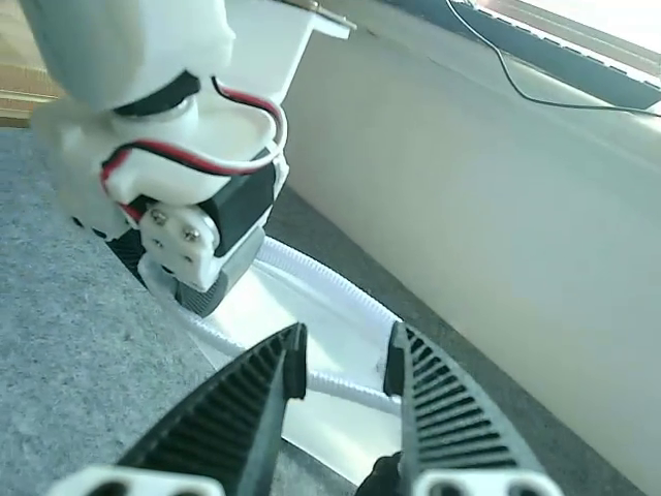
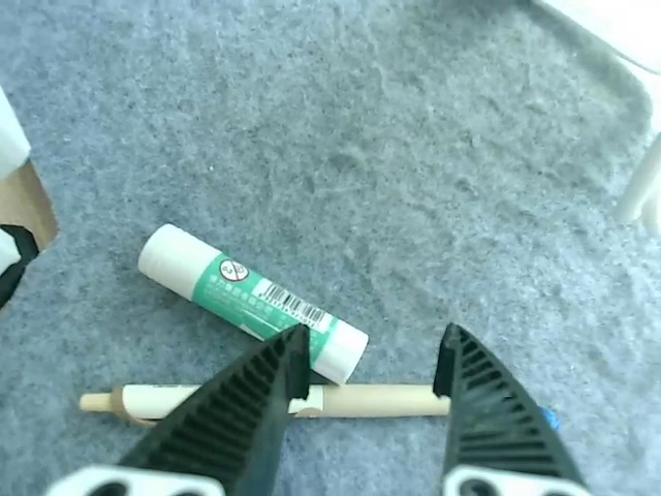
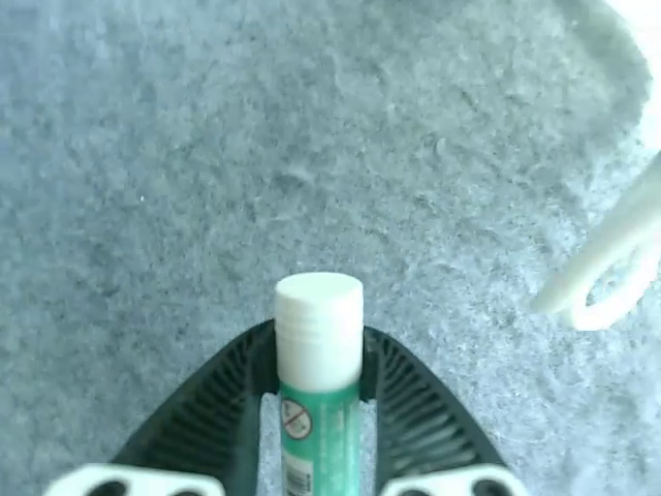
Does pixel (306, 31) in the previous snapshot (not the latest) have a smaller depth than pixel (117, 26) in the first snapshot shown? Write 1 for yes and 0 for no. 0
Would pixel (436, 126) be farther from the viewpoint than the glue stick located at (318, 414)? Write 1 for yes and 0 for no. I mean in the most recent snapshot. 1
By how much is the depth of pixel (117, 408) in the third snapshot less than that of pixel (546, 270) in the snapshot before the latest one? 29 mm
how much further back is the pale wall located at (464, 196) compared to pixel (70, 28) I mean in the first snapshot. About 397 mm
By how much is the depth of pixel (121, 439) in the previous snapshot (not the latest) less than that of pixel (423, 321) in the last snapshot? 31 mm
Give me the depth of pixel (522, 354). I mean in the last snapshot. About 186 mm
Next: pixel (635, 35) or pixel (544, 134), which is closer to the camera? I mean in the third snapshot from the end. Pixel (544, 134)
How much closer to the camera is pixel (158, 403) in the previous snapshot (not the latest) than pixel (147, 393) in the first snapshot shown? 176 mm
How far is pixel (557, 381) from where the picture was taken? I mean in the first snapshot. About 459 mm
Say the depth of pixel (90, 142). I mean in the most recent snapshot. About 169 mm
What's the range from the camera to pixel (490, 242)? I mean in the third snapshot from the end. About 483 mm
